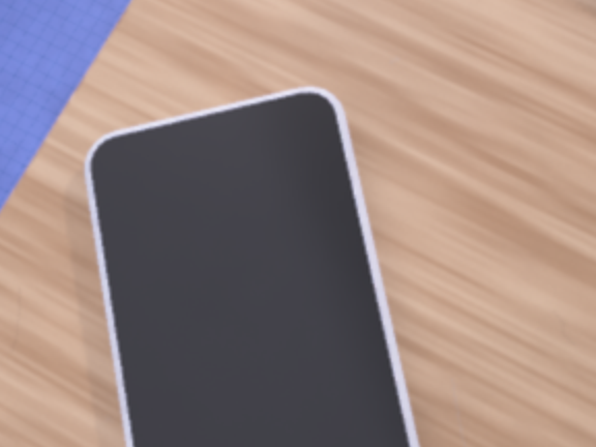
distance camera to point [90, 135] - 25.7 cm.
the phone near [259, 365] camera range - 22.6 cm.
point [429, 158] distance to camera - 24.4 cm.
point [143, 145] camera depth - 24.6 cm.
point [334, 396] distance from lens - 22.2 cm.
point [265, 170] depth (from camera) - 23.9 cm.
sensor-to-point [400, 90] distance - 25.0 cm.
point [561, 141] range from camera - 24.0 cm.
